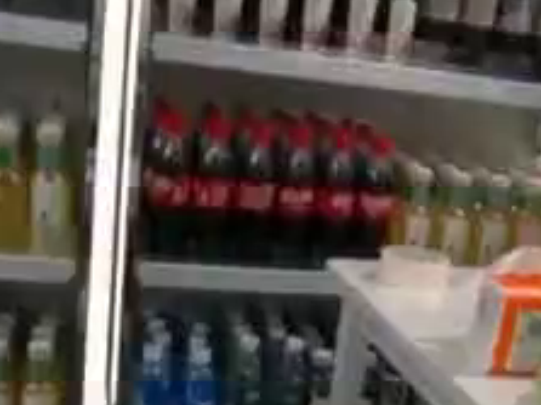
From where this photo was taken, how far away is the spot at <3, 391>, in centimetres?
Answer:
About 129.4 centimetres from the camera.
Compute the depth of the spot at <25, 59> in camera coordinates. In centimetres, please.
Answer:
Roughly 158.7 centimetres.
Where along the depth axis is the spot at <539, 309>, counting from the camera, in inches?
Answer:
Approximately 30.6 inches.
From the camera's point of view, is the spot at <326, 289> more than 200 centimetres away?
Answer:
Nope.
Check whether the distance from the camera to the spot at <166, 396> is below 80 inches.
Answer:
Yep.
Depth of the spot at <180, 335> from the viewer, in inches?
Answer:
About 56.8 inches from the camera.
